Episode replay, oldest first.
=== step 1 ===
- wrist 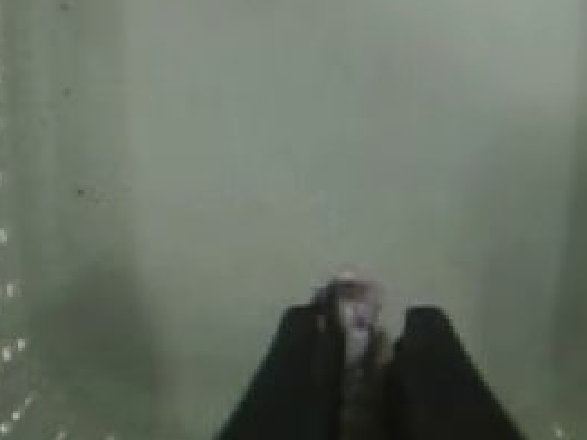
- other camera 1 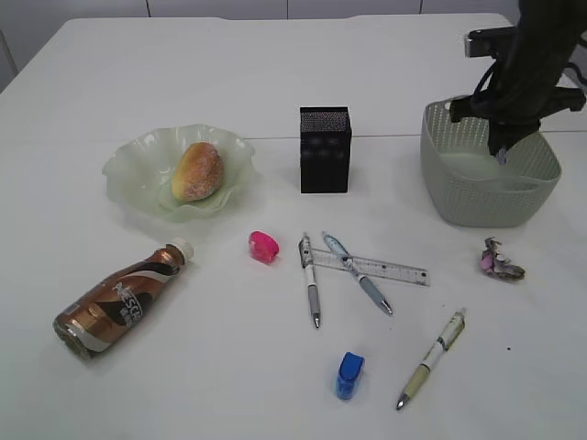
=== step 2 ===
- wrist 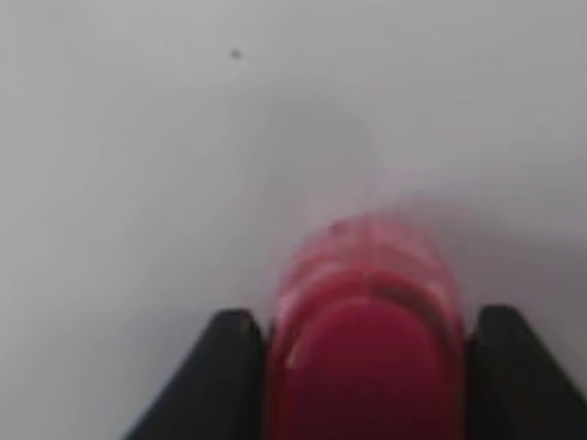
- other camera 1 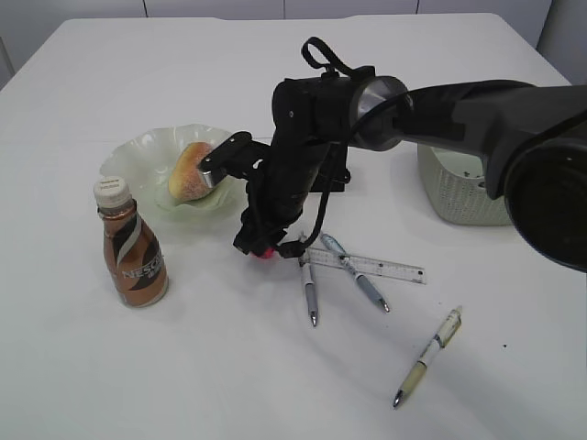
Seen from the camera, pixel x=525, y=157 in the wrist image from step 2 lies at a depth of 131 millimeters.
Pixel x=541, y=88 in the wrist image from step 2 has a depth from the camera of 129 millimeters.
